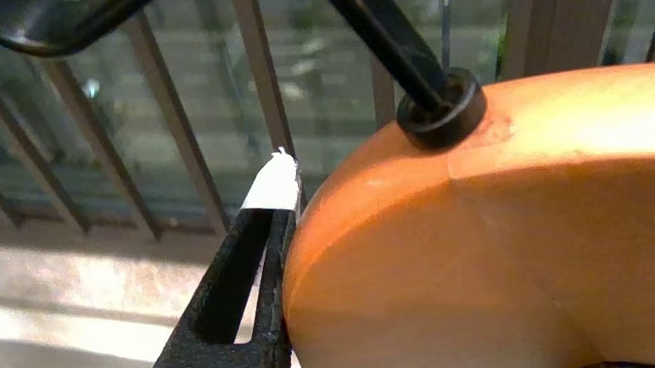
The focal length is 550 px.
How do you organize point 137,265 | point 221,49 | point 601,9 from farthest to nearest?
point 137,265 → point 221,49 → point 601,9

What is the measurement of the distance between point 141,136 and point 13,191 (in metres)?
0.310

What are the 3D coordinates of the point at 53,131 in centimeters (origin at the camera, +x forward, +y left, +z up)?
(78.8, 38.0, 7.4)

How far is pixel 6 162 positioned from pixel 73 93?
25.8cm

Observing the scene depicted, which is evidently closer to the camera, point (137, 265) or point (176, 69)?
point (176, 69)

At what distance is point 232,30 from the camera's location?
1.966ft

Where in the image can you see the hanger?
(620,230)

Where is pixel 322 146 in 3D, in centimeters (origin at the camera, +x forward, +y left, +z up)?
(70.5, 0.4, 4.8)

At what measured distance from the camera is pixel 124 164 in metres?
0.805

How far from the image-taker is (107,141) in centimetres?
75.9

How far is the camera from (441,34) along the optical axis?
1.816ft

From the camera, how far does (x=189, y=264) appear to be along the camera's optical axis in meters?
0.897

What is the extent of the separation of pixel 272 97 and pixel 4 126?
1.283 feet

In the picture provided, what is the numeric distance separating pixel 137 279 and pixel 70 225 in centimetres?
14.4

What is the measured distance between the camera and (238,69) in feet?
2.094

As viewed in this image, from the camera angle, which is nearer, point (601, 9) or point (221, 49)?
point (601, 9)

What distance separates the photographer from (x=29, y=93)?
73.8cm

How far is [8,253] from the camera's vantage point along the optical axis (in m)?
0.980
